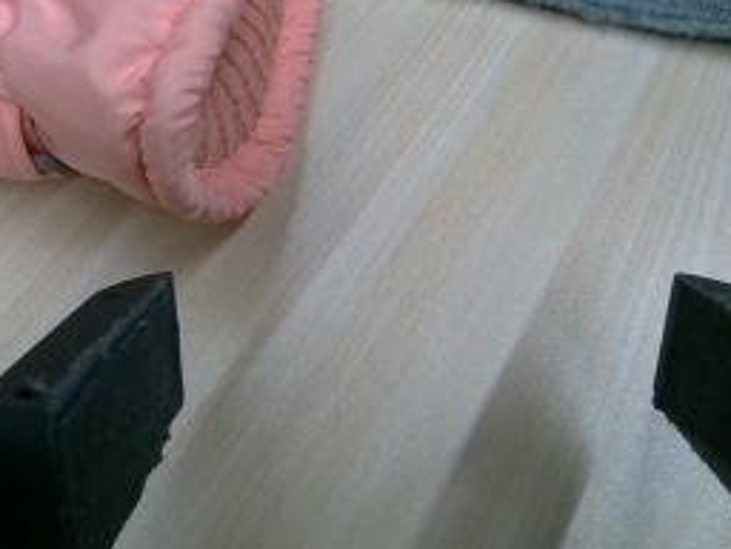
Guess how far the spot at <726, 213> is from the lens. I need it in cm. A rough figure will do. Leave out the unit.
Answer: 14
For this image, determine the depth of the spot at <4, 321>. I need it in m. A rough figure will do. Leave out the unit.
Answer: 0.12
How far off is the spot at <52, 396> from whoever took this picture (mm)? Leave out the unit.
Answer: 62
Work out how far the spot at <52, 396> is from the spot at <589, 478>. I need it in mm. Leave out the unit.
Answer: 93
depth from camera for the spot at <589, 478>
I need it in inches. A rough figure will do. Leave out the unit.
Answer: 4
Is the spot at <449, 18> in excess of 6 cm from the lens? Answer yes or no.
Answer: yes
